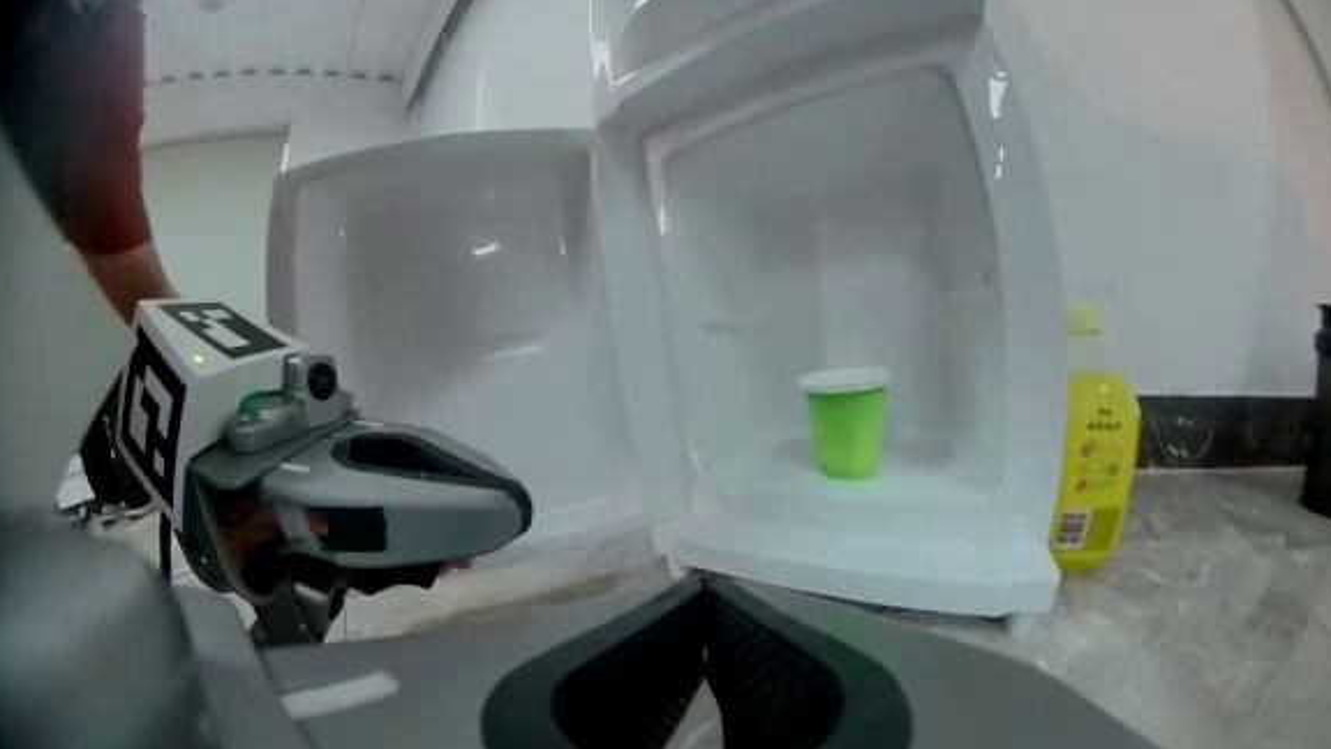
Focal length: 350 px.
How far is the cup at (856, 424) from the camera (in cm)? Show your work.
True size ≈ 5.6 cm
Opposite edges: (812, 424), (886, 424)
Size in the image = 886 - 812 = 74 px
Distance = focal length * true size / size in the image = 350 * 5.6 / 74 = 26.5 cm
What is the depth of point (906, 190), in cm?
27.1
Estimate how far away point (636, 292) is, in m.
0.262
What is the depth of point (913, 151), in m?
0.234
